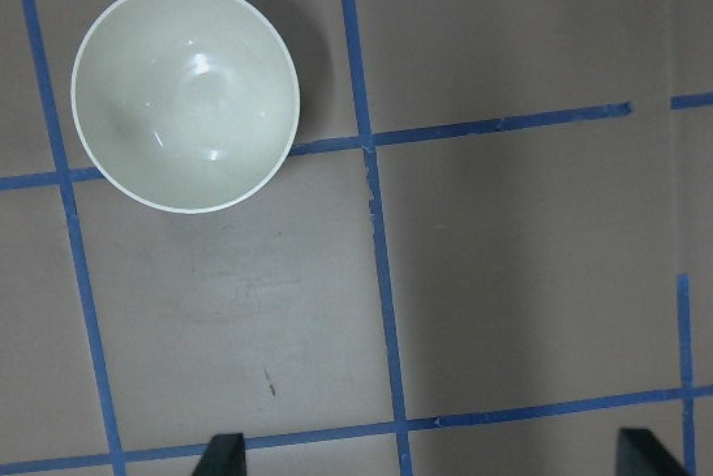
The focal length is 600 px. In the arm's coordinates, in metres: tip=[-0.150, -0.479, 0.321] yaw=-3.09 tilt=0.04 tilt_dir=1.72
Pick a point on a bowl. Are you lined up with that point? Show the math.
Bowl: pixel (184, 86)
Spot straight below the gripper: (394, 240)
Offset right in the image ≈ -0.161 m
Offset up in the image ≈ 0.122 m
Image right, in the arm's axes = (cos(yaw), sin(yaw)) = (cos(-3.09), sin(-3.09)) = (-0.999, -0.052)
Image up, in the arm's axes = (-sin(yaw), cos(yaw)) = (0.052, -0.999)
Move = offset right × image right + offset up × image up = -0.161 × (-0.999, -0.052) + 0.122 × (0.052, -0.999) = (0.167, -0.114) m
Target = tip + move = (-0.150, -0.479) + (0.167, -0.114) = (0.017, -0.593) m
Distance to move = √(0.167² + (-0.114)²) = 0.202 m
Lined up (within 0.02 m)? 0.202 ≥ 0.02, so no
